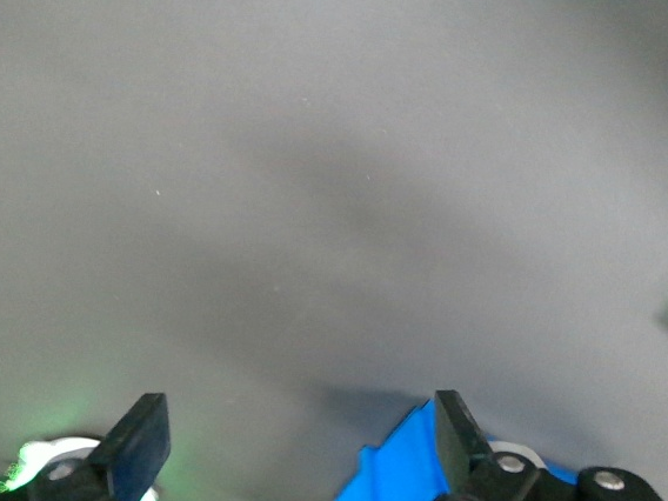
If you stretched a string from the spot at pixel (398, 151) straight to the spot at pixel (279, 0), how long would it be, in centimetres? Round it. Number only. 17
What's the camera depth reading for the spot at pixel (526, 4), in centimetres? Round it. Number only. 38
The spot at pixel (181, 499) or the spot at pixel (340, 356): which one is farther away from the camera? spot at pixel (181, 499)
